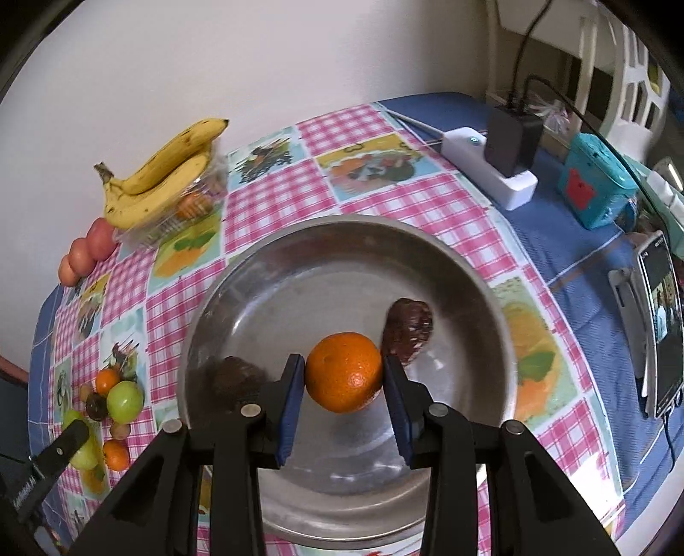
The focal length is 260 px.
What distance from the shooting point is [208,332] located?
0.19 metres

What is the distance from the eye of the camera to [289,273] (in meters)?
0.22

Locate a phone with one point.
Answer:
(661, 325)

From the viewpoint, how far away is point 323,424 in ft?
0.55

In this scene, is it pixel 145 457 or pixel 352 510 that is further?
pixel 352 510

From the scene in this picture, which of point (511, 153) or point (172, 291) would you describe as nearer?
point (511, 153)

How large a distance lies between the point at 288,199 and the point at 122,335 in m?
0.26

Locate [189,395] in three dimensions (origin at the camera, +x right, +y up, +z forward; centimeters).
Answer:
(-11.3, -7.6, 16.2)

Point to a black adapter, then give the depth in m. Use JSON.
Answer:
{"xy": [514, 139], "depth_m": 0.160}

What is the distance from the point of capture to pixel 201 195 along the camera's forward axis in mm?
274

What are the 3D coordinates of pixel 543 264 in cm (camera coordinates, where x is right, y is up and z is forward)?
(17.7, 2.5, 17.7)

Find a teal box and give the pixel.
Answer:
(594, 184)

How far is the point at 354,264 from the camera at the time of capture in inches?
8.23

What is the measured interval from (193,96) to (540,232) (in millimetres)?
488

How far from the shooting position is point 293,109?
0.34 meters

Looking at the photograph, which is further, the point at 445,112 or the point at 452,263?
the point at 445,112

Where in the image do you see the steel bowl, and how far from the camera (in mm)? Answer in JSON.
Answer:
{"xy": [342, 240], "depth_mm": 205}

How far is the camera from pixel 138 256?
0.30 metres

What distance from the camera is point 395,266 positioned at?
19.7 cm

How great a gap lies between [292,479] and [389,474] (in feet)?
0.22

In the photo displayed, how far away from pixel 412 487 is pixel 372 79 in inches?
20.49
